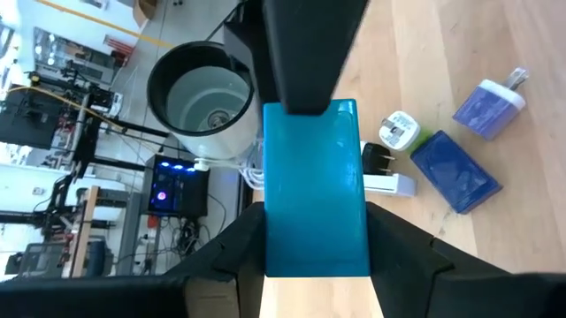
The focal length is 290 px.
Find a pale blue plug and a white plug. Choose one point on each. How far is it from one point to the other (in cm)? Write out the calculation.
Pale blue plug: pixel (488, 105), depth: about 20.1 cm
White plug: pixel (399, 132), depth: about 24.2 cm
Offset across the image: about 5.0 cm
Depth offset = 24.2 - 20.1 = 4.1 cm
Total distance = sqrt(offset across the image^2 + depth offset^2) = sqrt(5.0^2 + 4.1^2) = 6.5 cm
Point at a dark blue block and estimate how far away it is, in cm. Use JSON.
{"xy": [455, 172], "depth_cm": 22.0}
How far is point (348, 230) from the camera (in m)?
0.095
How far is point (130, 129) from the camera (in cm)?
306.5
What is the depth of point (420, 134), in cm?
24.1
